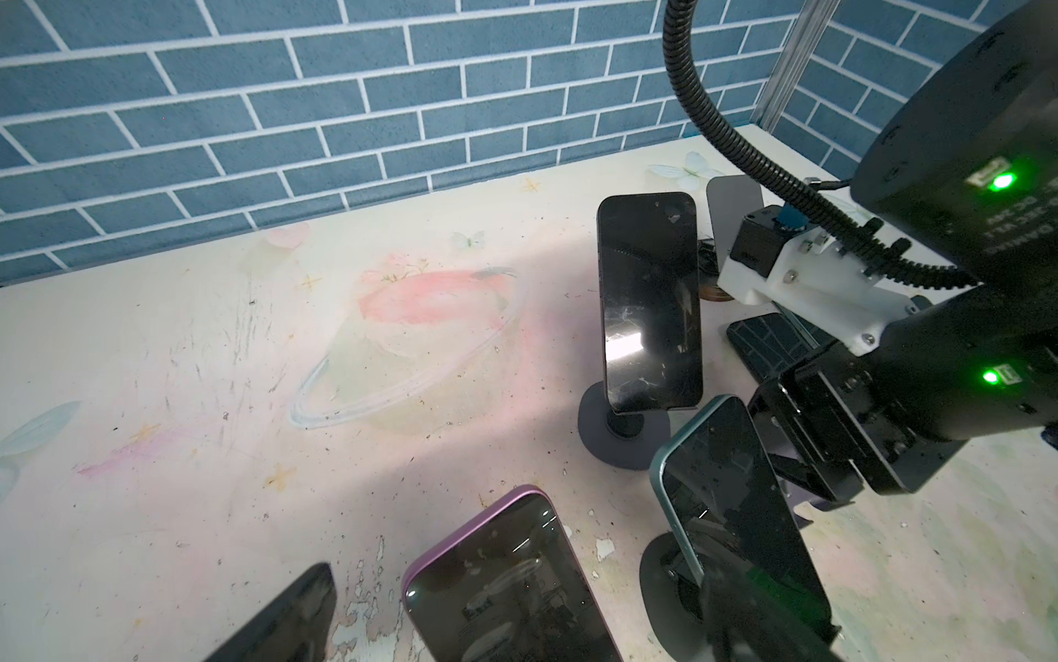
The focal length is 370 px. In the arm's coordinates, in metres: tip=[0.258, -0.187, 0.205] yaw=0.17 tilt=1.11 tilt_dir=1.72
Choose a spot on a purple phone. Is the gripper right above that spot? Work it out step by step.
Purple phone: at (503, 585)
Spot straight below the gripper: (503, 611)
Error right in the image: about 0.000 m
Error up in the image: about 0.008 m
Image right, in the arm's axes = (cos(yaw), sin(yaw)) = (cos(0.17), sin(0.17)) = (0.986, 0.169)
Image up, in the arm's axes = (-sin(yaw), cos(yaw)) = (-0.169, 0.986)
Move = error right * image right + error up * image up = 0.000 * (0.986, 0.169) + 0.008 * (-0.169, 0.986) = (-0.001, 0.008) m
New position = tip + move = (0.258, -0.187) + (-0.001, 0.008) = (0.257, -0.179) m
Length of the move = sqrt((-0.001)^2 + 0.008^2) = 0.008 m
Lined up (within 0.02 m)? 0.008 < 0.02, so yes
